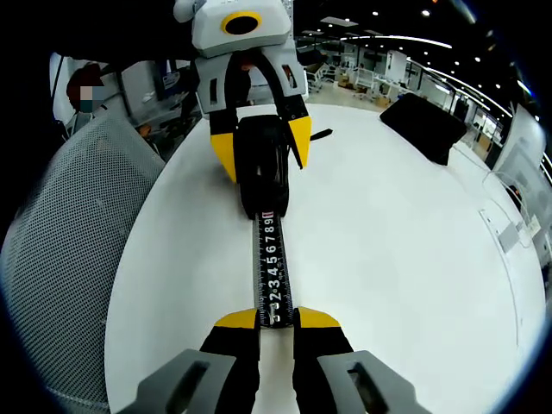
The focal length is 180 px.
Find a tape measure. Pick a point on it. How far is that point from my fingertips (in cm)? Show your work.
Where the fingertips would meet: at (283, 301), depth ≈ 12.5 cm
Tape measure: at (274, 304), depth ≈ 11.6 cm
Ahead = object depth - fingertip depth = 11.6 - 12.5 = -0.9 cm
Right of the fingertips ≈ -0.6 cm
Down from the fingertips ≈ -0.3 cm
Total distance = √(ahead² + right² + down²) = √((-0.9)² + (-0.6)² + (-0.3)²) = 1.1 cm
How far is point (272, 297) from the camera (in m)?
0.120
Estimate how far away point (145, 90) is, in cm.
154.5
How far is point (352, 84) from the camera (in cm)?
303.9
